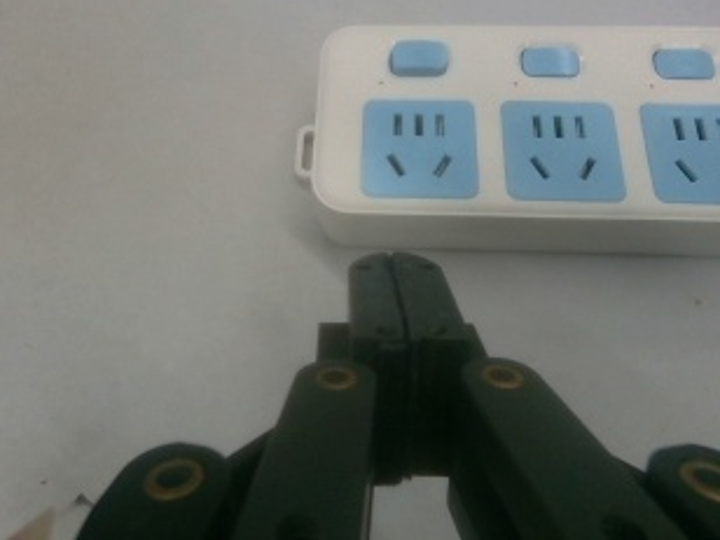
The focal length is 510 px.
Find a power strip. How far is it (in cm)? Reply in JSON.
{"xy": [550, 139], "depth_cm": 15.0}
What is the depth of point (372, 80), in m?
0.161
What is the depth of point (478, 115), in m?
0.154
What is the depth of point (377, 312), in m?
0.088
